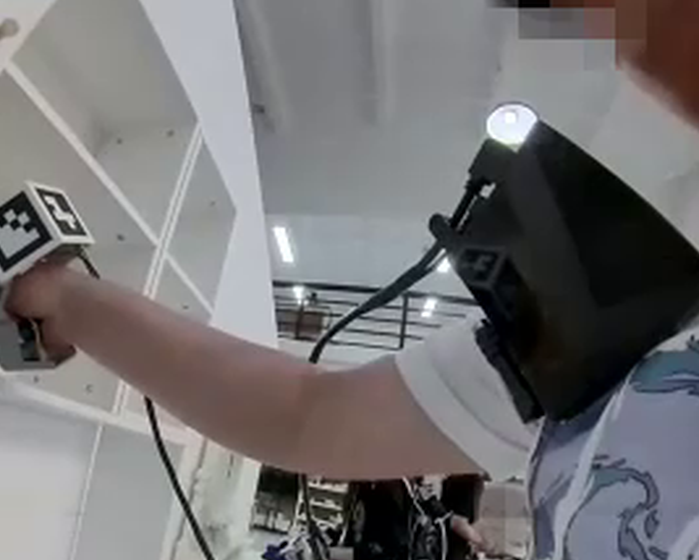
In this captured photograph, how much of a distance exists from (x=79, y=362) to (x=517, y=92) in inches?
200.20

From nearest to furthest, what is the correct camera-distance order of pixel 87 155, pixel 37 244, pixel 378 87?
pixel 37 244, pixel 87 155, pixel 378 87

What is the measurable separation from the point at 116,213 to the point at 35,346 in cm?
34.4

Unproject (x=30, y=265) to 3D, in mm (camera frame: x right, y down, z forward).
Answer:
(-255, -28, 265)

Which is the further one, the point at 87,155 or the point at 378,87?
the point at 378,87

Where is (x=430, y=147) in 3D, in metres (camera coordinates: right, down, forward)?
(0.995, -1.606, 5.074)

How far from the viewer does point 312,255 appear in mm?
5790

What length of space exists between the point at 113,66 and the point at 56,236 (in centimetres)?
57.6

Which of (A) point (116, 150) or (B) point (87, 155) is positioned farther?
(A) point (116, 150)

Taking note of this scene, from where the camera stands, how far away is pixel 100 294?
0.304 metres

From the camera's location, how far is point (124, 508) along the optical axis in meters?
0.686

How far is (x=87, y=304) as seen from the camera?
0.296 meters

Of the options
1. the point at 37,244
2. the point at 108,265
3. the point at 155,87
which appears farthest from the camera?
the point at 155,87

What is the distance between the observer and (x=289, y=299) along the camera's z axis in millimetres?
5599

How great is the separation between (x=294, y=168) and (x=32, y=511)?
521.0 centimetres

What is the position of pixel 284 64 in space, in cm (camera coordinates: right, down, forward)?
(-63.9, -252.2, 457.4)

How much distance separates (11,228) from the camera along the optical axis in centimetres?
25.9

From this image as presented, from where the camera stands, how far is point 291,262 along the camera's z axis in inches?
227.73

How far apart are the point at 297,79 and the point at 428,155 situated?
69.46 inches

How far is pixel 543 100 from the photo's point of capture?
4500mm

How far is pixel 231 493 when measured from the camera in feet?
5.553

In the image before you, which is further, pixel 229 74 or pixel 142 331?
pixel 229 74

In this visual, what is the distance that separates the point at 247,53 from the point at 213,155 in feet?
14.314
